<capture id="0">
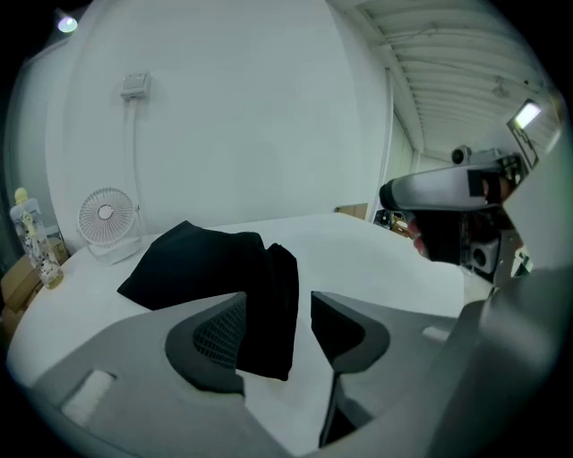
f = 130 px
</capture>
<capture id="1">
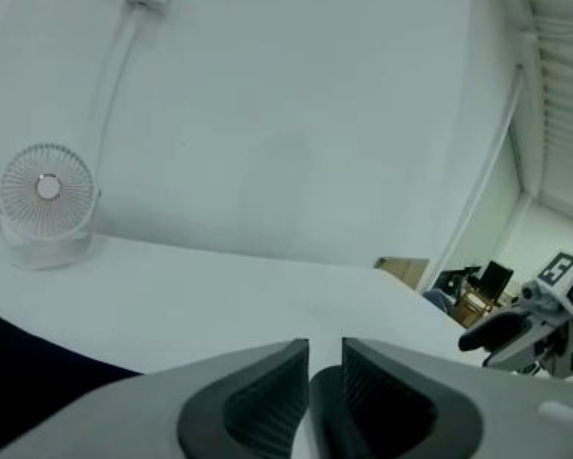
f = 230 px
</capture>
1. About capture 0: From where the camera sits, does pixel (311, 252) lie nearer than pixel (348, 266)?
No.
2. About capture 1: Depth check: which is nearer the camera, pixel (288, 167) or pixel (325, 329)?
Pixel (325, 329).
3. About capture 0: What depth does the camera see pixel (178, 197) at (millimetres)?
396 millimeters.
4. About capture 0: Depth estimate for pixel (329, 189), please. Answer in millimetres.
829 millimeters.
